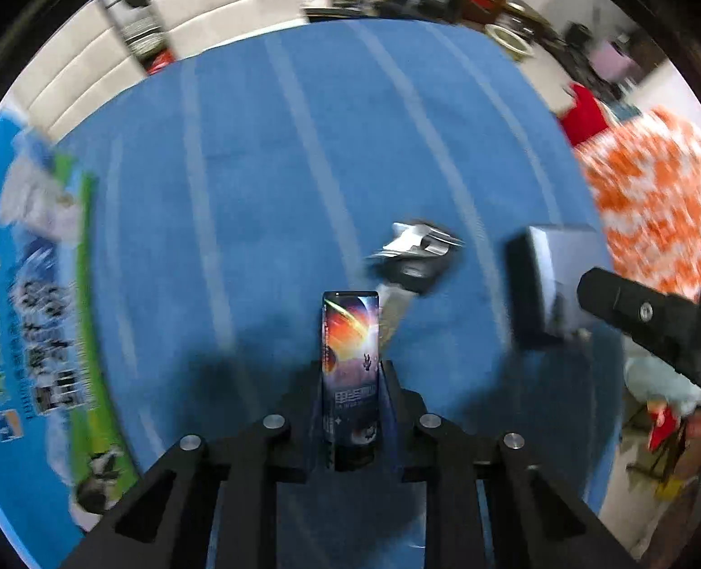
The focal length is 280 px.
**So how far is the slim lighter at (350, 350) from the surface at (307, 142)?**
11.2 centimetres

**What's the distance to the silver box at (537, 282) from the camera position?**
12.0 centimetres

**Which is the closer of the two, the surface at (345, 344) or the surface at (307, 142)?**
The surface at (345, 344)

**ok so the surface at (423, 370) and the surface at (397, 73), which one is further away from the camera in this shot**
The surface at (397, 73)

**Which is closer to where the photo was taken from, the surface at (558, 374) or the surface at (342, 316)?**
The surface at (342, 316)

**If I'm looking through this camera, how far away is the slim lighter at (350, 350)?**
10.6 centimetres

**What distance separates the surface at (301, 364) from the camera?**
12.3 centimetres

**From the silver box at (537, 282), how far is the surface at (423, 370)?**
7.5 centimetres

